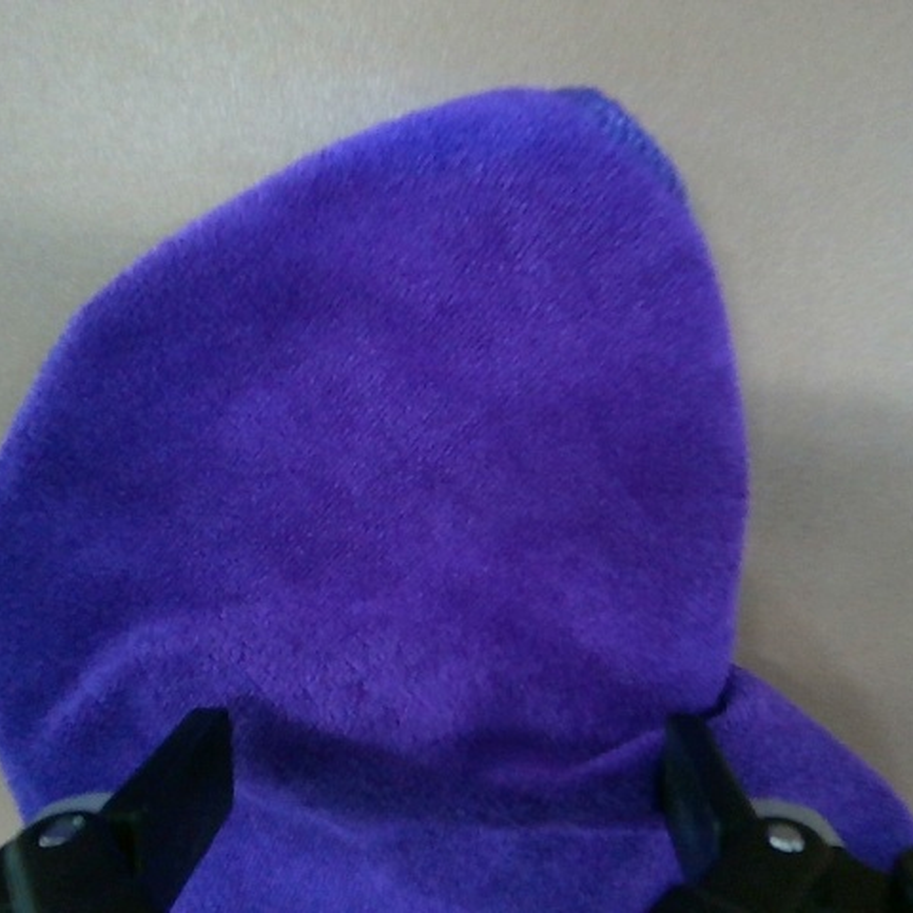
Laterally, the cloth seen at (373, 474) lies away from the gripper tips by 1.6 centimetres left.
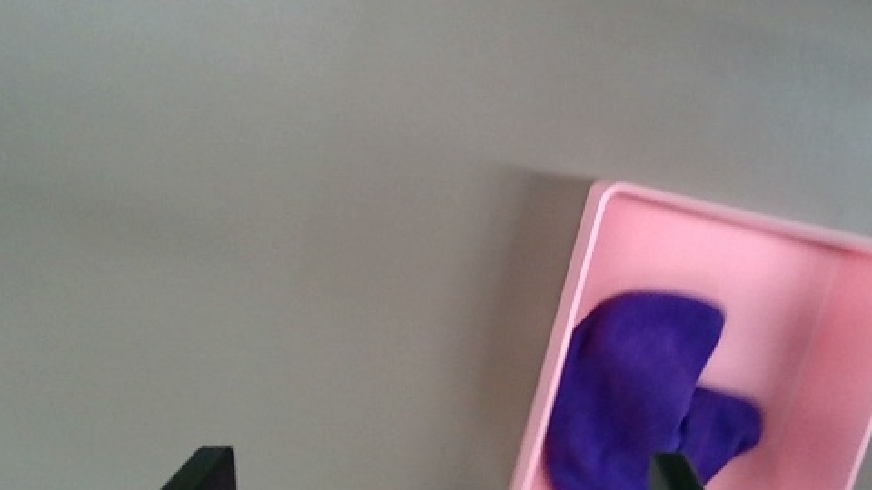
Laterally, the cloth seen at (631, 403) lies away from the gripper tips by 12.4 centimetres right.
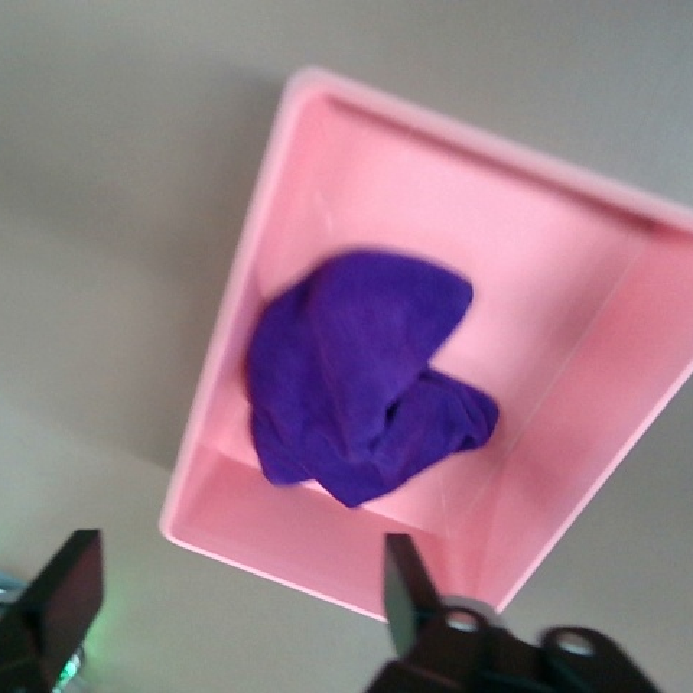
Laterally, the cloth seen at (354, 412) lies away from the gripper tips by 6.0 centimetres right.
